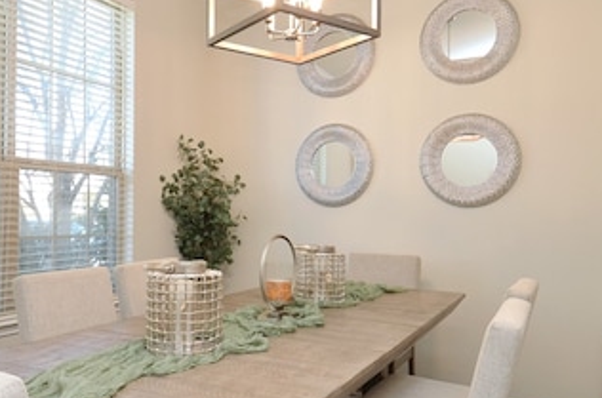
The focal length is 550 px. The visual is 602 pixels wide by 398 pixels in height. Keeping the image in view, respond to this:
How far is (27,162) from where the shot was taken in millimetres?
2857

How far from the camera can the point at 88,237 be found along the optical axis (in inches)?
129

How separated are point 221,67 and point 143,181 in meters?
1.18

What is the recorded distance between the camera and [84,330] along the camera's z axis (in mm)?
1807

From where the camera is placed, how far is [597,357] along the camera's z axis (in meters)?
3.10

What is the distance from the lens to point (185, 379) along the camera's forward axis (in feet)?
4.25

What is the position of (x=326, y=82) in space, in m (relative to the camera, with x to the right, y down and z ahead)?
(0.16, -0.80, 3.83)

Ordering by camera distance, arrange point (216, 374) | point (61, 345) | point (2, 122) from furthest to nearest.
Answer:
point (2, 122) > point (61, 345) > point (216, 374)

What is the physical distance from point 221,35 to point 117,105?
1716 mm

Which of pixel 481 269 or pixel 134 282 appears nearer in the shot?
pixel 134 282

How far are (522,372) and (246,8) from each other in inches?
128

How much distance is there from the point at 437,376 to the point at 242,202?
183 centimetres

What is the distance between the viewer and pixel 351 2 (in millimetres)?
3823

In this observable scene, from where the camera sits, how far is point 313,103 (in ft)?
12.8

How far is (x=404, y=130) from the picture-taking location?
3.59 metres

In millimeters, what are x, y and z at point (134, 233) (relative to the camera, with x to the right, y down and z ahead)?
(-1114, 232, 3538)

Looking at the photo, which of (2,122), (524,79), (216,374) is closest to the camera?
(216,374)

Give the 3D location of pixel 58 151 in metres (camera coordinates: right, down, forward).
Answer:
(-1.41, -0.27, 3.07)

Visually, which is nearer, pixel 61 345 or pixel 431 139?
pixel 61 345

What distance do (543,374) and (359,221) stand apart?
4.63ft

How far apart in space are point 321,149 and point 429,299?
1.64m

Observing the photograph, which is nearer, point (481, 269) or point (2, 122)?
point (2, 122)

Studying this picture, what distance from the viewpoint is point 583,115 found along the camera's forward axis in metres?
3.18
